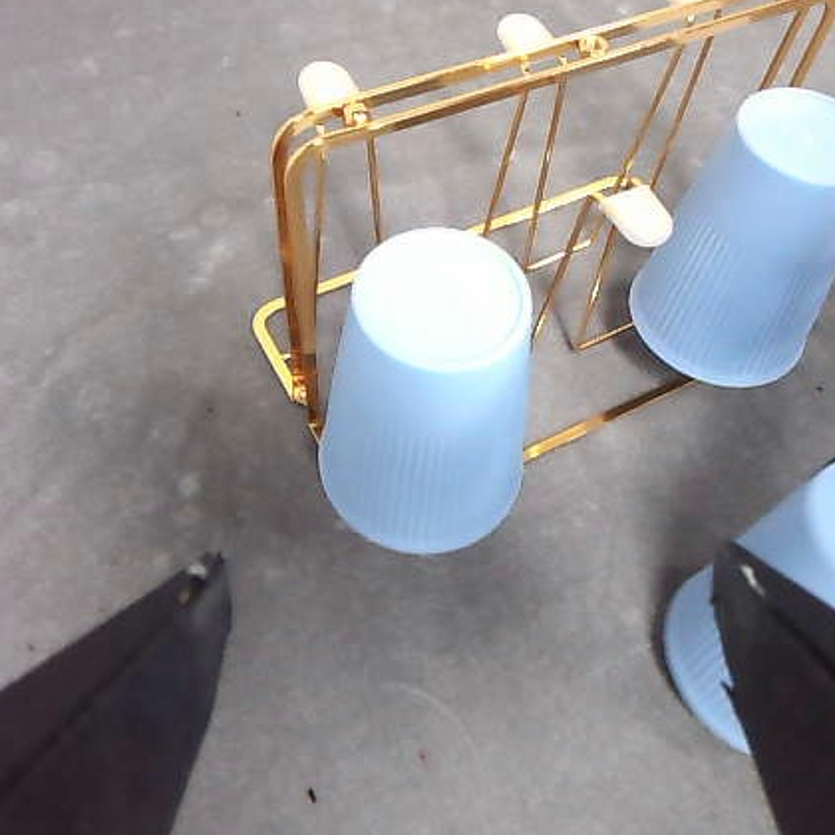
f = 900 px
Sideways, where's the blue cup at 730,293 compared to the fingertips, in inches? Right by 4 in.
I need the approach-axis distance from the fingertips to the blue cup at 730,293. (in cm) 25 cm.
